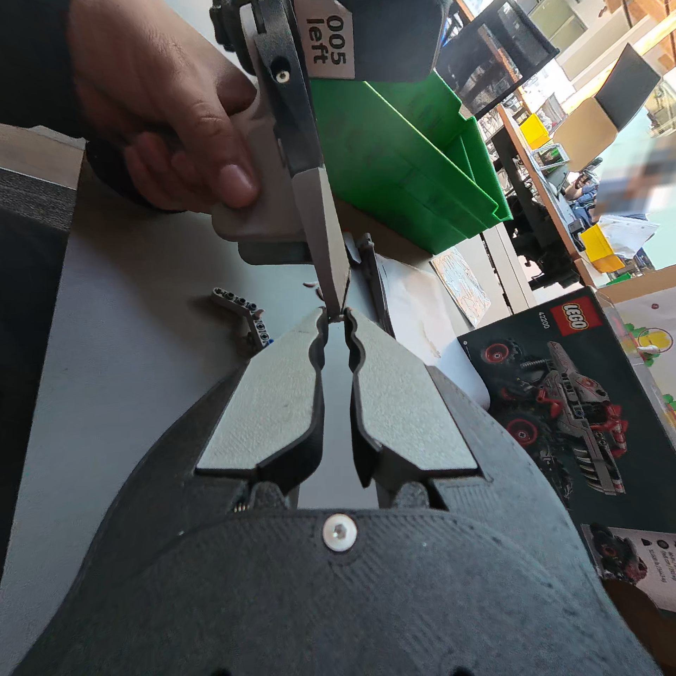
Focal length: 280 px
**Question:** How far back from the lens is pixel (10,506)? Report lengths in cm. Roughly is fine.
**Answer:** About 12 centimeters

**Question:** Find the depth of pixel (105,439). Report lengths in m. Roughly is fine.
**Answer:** About 0.14 meters

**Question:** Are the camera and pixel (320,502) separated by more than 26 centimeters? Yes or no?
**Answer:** No

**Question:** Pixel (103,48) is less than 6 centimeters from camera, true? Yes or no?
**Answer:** No

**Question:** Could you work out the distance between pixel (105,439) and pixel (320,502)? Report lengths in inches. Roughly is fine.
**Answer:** About 5 inches

